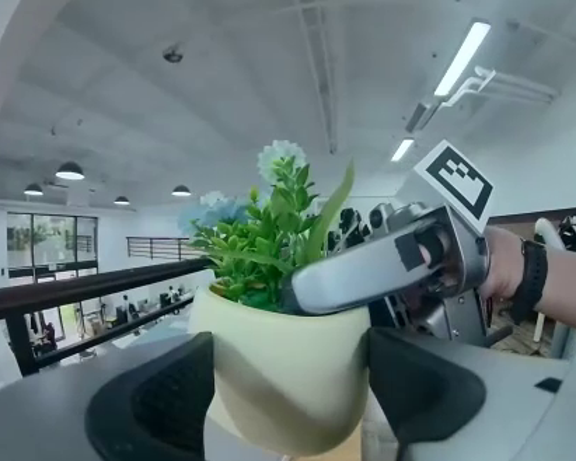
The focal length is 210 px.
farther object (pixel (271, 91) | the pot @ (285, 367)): pixel (271, 91)
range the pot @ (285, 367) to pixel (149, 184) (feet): 26.1
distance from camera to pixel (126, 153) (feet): 15.4
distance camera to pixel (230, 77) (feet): 9.3
